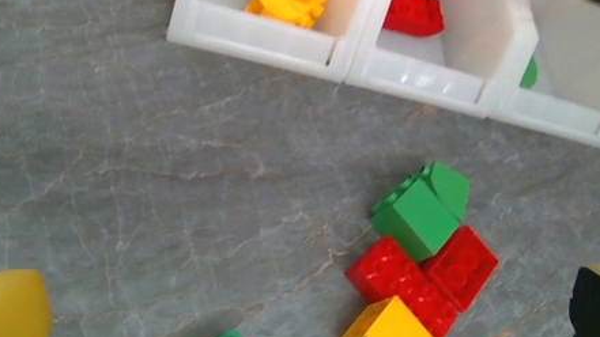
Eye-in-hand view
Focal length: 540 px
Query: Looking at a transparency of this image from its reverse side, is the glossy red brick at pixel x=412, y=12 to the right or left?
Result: left
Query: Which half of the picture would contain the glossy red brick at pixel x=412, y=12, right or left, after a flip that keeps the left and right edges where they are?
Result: right
